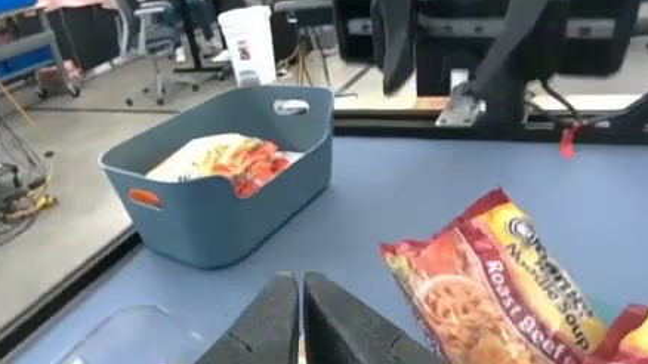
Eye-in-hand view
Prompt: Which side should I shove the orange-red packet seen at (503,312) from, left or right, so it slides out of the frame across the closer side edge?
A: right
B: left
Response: B

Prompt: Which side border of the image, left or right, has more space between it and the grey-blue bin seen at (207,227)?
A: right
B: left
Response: A

